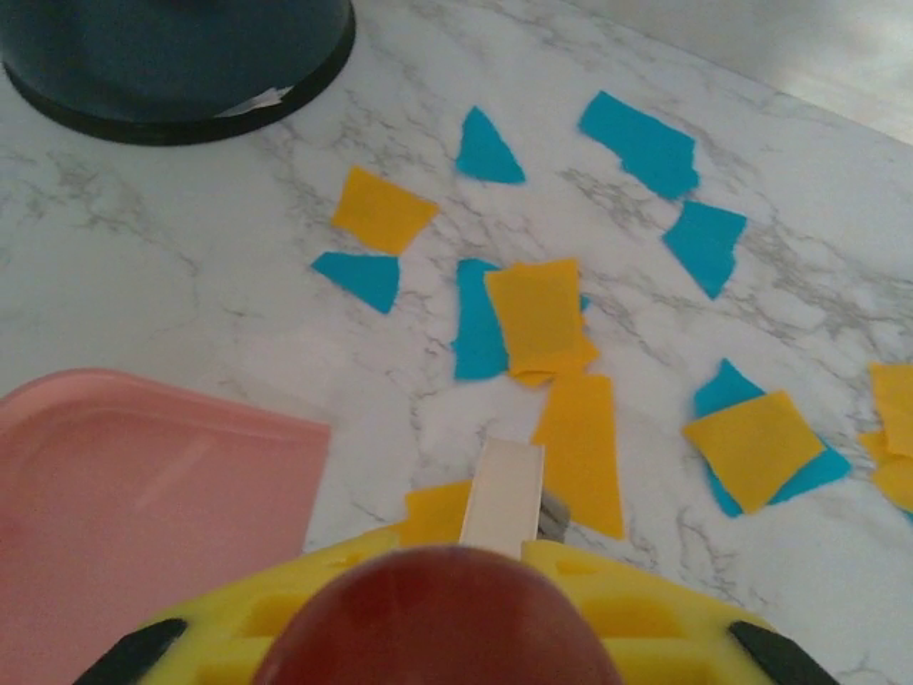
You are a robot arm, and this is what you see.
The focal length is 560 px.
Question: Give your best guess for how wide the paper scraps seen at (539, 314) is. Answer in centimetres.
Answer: 4.5 cm.

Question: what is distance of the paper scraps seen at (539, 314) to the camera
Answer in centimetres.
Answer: 30.3 cm.

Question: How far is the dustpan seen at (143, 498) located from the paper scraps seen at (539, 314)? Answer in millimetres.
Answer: 209 mm.

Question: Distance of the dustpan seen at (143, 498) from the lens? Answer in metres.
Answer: 0.244 m.

